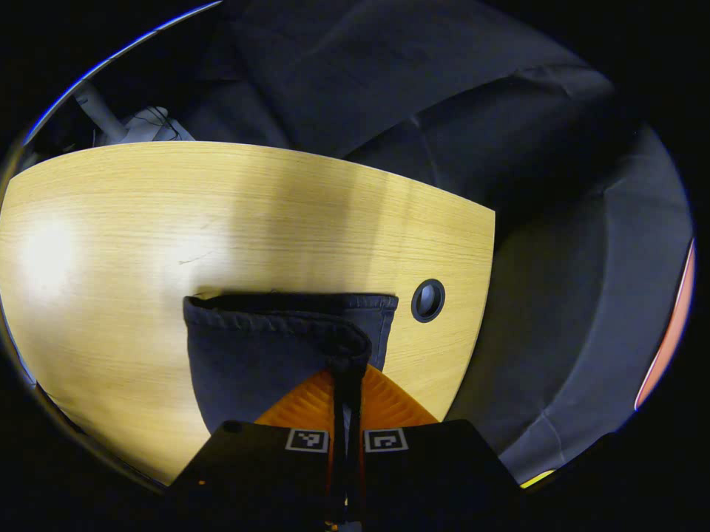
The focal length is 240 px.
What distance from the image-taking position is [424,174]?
455 millimetres

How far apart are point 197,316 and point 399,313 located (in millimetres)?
204

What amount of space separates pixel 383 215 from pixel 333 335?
13.9 centimetres

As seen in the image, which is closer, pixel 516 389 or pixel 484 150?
pixel 516 389

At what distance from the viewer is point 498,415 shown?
0.767 ft

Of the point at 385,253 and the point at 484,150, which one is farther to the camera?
the point at 484,150

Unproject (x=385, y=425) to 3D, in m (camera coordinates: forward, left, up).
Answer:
(0.075, -0.013, -0.074)

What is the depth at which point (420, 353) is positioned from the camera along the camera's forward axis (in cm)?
28.3

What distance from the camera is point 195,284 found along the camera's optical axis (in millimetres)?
163

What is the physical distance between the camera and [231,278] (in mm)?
177

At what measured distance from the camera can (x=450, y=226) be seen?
0.270 meters

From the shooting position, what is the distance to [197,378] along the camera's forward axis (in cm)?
13.8

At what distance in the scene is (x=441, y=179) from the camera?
41.7 centimetres

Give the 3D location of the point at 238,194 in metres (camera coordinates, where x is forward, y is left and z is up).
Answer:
(0.170, 0.095, 0.067)

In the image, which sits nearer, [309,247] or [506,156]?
[309,247]

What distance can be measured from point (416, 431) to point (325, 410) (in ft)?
0.144

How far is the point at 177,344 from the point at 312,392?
0.149 meters

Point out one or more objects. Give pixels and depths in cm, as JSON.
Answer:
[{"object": "jeans", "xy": [265, 347], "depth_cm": 15.0}, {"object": "counter", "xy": [177, 214], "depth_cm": 14.8}]
